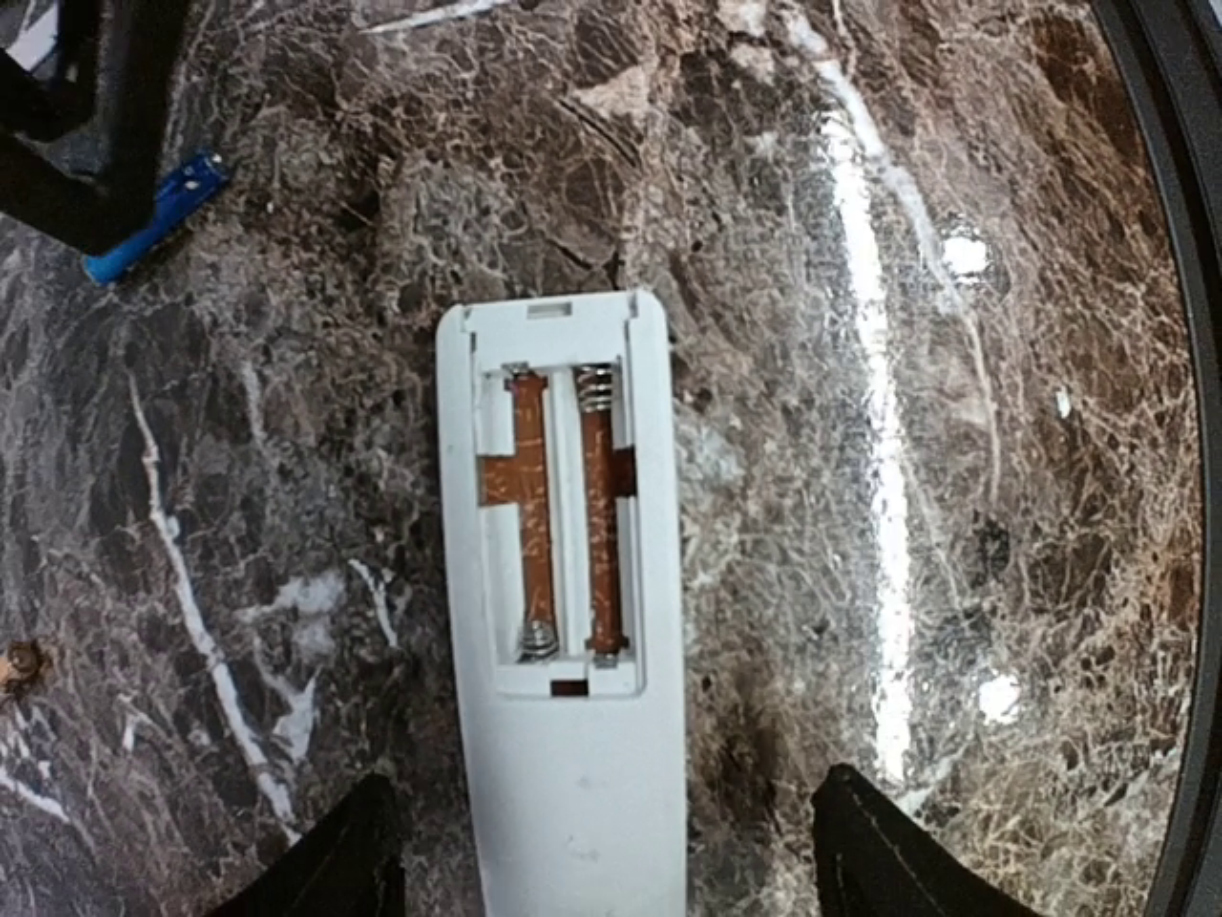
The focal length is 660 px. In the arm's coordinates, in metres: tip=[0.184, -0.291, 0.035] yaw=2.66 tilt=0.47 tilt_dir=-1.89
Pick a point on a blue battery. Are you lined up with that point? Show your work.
Blue battery: at (197, 180)
Spot straight below the gripper: (611, 807)
Offset right in the picture ≈ -0.090 m
Offset up in the picture ≈ 0.119 m
Picture right, in the arm's axes = (cos(yaw), sin(yaw)) = (cos(2.66), sin(2.66)) = (-0.886, 0.463)
Picture up, in the arm's axes = (-sin(yaw), cos(yaw)) = (-0.463, -0.886)
Move = offset right * picture right + offset up * picture up = -0.090 * (-0.886, 0.463) + 0.119 * (-0.463, -0.886) = (0.025, -0.147) m
Target = tip + move = (0.184, -0.291) + (0.025, -0.147) = (0.209, -0.438) m
Distance to move = sqrt(0.025^2 + (-0.147)^2) = 0.149 m
Lined up (within 0.02 m)? 0.149 >= 0.02, so no
